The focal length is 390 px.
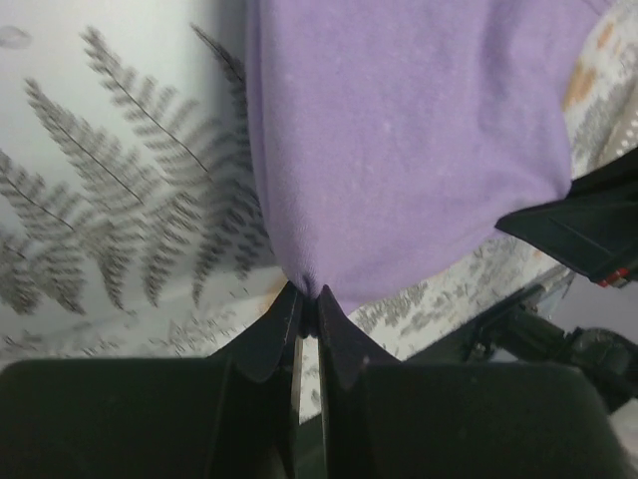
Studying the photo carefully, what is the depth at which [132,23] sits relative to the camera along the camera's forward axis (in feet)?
0.337

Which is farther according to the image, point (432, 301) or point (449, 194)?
point (432, 301)

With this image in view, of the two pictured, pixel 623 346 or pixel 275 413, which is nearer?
pixel 275 413

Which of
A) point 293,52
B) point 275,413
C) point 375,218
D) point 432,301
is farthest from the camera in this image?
point 432,301

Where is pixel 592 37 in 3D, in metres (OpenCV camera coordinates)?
(0.219, -0.160, 0.301)

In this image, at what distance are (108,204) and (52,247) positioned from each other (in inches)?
0.80

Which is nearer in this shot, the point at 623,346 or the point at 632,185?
the point at 632,185

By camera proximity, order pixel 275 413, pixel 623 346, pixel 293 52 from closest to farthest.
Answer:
pixel 275 413 → pixel 293 52 → pixel 623 346

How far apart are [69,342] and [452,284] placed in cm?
29.3

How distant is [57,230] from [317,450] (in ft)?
0.891

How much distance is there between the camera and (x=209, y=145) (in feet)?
0.437

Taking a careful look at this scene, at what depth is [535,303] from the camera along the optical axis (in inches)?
22.84

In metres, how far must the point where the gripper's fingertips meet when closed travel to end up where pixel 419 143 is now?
0.101

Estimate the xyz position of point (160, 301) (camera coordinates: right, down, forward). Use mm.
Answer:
(-57, 22, 149)

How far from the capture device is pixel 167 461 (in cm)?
3.0

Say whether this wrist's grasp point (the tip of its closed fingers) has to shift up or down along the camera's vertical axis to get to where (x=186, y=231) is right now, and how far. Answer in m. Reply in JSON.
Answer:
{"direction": "up", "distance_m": 0.022}

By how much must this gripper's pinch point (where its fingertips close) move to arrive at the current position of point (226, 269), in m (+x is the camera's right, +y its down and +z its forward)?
(-0.034, -0.007, 0.014)

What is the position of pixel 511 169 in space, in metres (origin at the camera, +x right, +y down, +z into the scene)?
(0.130, -0.048, 0.251)

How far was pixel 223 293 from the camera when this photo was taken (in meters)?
0.169

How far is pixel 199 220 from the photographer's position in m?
0.144

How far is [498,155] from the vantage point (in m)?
0.241

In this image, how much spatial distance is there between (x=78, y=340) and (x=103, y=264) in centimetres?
3.0

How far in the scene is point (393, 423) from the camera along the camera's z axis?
0.119 ft

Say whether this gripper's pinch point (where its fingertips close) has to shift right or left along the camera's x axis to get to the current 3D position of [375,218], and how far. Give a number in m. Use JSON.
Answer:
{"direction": "right", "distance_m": 0.033}

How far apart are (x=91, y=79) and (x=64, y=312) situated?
74 millimetres

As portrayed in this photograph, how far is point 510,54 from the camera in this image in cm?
21.2

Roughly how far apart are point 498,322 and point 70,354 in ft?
1.558
